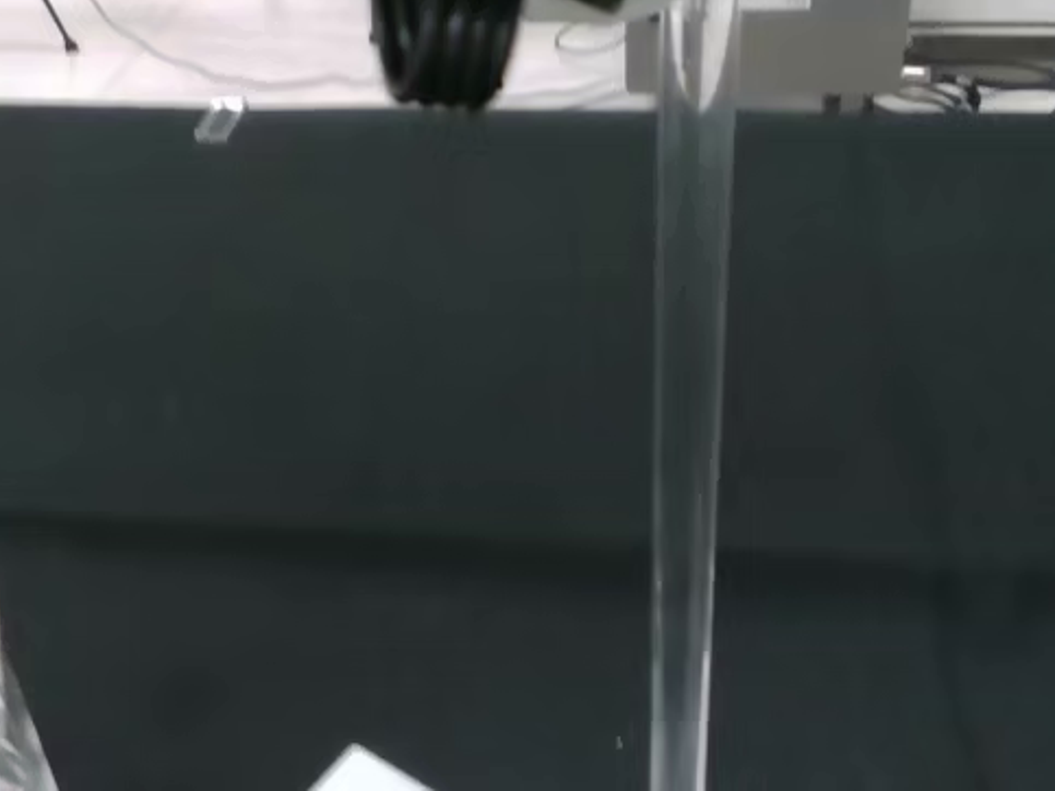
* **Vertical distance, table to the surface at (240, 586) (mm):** 0
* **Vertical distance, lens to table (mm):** 328
